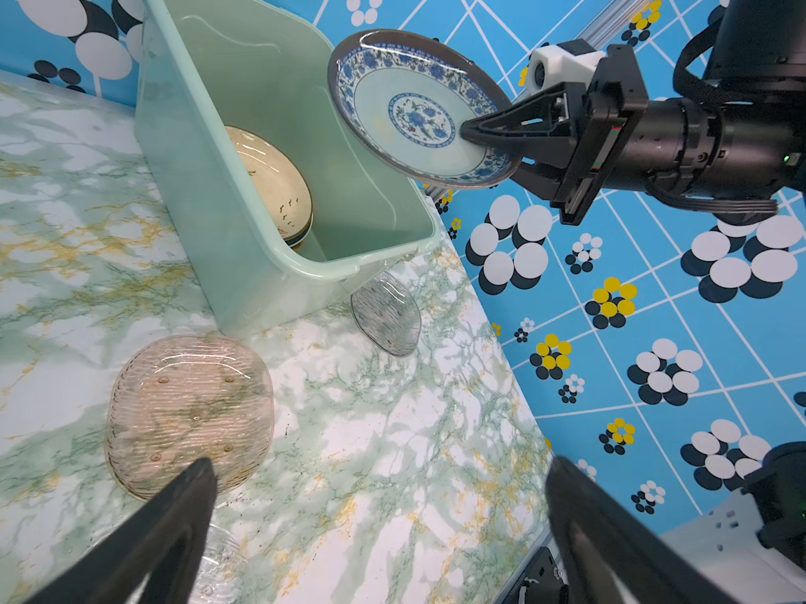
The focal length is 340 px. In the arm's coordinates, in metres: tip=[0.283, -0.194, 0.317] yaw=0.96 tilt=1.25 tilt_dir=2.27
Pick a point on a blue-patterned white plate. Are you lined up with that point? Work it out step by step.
Blue-patterned white plate: pixel (406, 89)
Where the gripper would land if it went straight down: (148, 550)
Offset right in the picture ≈ 0.024 m
Offset up in the picture ≈ 0.255 m
Picture right, in the arm's axes = (cos(yaw), sin(yaw)) = (cos(0.96), sin(0.96)) = (0.574, 0.819)
Picture up, in the arm's axes = (-sin(yaw), cos(yaw)) = (-0.819, 0.574)
Move = offset right × picture right + offset up × picture up = 0.024 × (0.574, 0.819) + 0.255 × (-0.819, 0.574) = (-0.195, 0.166) m
Goal = tip + move = (0.283, -0.194) + (-0.195, 0.166) = (0.088, -0.028) m
Length of the move = √((-0.195)² + 0.166²) = 0.256 m
Lined up (within 0.02 m)? 0.256 ≥ 0.02, so no
